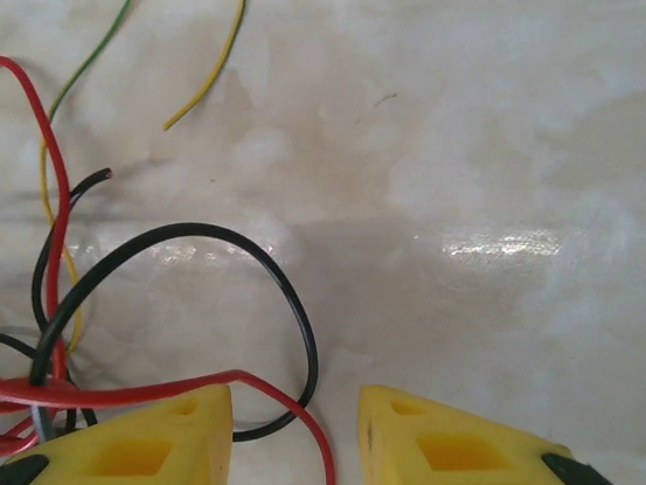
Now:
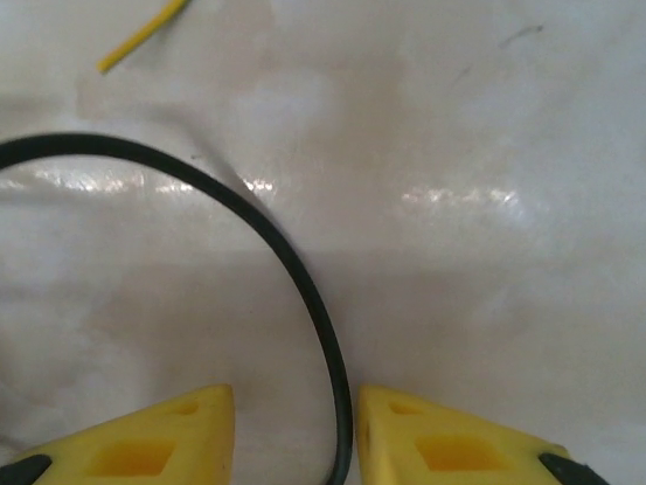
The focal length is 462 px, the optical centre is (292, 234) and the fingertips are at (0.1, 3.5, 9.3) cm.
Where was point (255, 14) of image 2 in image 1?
[241, 101]
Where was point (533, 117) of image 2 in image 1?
[397, 143]
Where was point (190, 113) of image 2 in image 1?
[210, 156]
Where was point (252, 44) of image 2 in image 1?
[241, 117]
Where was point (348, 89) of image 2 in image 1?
[294, 136]
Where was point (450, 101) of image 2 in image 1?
[350, 138]
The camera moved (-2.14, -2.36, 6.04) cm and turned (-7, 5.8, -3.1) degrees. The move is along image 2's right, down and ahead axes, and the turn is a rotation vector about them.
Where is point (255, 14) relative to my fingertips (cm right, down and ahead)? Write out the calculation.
Match in image 1: (241, 101)
Lens distortion: small
Corrected for the turn = (241, 101) rotated by (7, -5.8, 3.1) degrees = (199, 30)
Shift in x = 199 - 255 = -56 px
Pixels from centre = 199 - 292 = -93 px
Depth = (focal length * move right - pixels from centre * move ahead) / shift = (462 * (-2.14) - (-93) * 6.04) / (-56) = (-988.68 - (-561.72)) / (-56) = -426.96 / (-56) = 7.6 cm
Right of the camera = (x - centre x) * depth / focal length = (255 - 292) * 7.6 / 462 = -0.6 cm
Down from the camera = (y - centre y) * depth / focal length = (14 - 234) * 7.6 / 462 = -3.6 cm
Offset = (right, down, depth) - fingertips = (-0.6, -3.6, 7.6) - (0.1, 3.5, 9.3) = (-0.7, -7.1, -1.7) cm
Between the fingers? no
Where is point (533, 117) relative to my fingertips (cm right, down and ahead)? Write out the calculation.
Match in image 1: (397, 143)
Lens distortion: small
Corrected for the turn = (397, 143) rotated by (7, -5.8, 3.1) degrees = (358, 90)
Shift in x = 358 - 533 = -175 px
Pixels from centre = 358 - 292 = 66 px
Depth = (focal length * move right - pixels from centre * move ahead) / shift = (462 * (-2.14) - 66 * 6.04) / (-175) = (-988.68 - 398.64) / (-175) = -1387.32 / (-175) = 7.9 cm
Right of the camera = (x - centre x) * depth / focal length = (533 - 292) * 7.9 / 462 = 4.1 cm
Down from the camera = (y - centre y) * depth / focal length = (117 - 234) * 7.9 / 462 = -2.0 cm
Offset = (right, down, depth) - fingertips = (4.1, -2.0, 7.9) - (0.1, 3.5, 9.3) = (4.0, -5.5, -1.4) cm
Between the fingers? no
